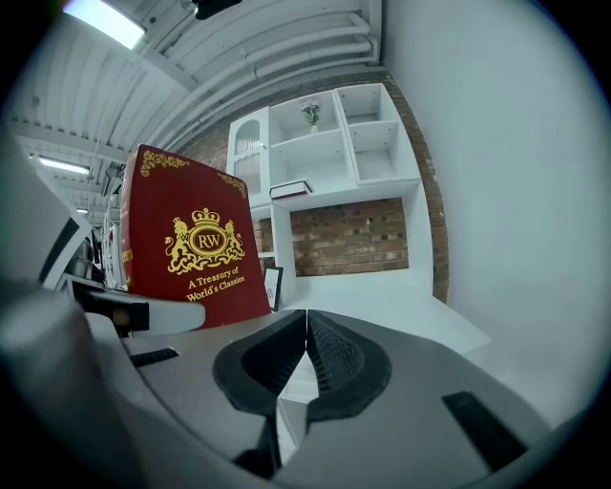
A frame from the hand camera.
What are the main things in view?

Books, white shelving, flowers, a picture frame, a brick wall, ceiling lights, a gripper

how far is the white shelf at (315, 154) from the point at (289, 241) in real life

55.4 centimetres

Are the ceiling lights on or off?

On

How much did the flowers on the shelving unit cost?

I can't tell their price from the photo.

